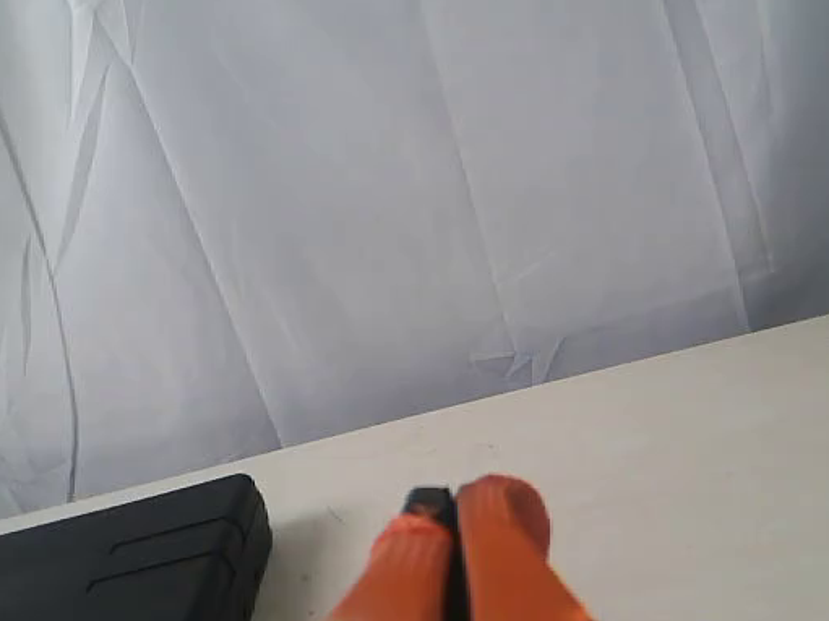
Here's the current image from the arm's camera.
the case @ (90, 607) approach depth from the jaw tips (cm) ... 27
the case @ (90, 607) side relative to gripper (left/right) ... left
